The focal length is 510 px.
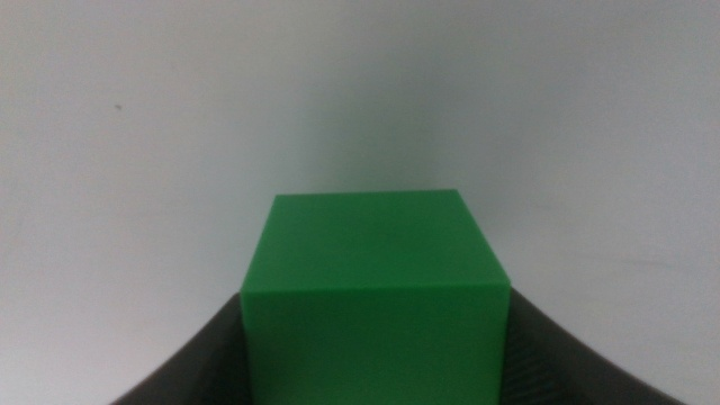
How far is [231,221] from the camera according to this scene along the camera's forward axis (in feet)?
0.528

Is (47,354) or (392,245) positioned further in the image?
(47,354)

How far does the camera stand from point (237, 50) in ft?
0.466

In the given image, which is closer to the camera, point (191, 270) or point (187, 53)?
point (187, 53)

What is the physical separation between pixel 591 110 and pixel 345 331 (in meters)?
0.107

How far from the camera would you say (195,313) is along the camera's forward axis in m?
0.171

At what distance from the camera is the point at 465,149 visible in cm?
15.7

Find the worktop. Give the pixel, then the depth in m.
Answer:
[170,135], 0.149 m

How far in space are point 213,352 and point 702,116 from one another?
15.7cm

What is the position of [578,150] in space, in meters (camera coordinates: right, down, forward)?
(0.066, -0.017, 0.159)

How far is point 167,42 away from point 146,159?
35 millimetres

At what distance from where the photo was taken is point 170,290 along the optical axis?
16.8 cm

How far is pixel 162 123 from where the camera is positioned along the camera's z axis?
148 mm

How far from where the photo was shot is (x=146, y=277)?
16.5 centimetres

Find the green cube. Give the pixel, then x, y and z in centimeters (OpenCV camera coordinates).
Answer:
[371,297], at (0.1, 1.7, 9.4)

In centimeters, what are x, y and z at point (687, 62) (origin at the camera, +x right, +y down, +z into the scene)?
(9.5, -4.2, 15.1)

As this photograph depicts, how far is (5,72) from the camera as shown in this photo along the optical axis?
0.139m

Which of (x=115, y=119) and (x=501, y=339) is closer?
(x=501, y=339)
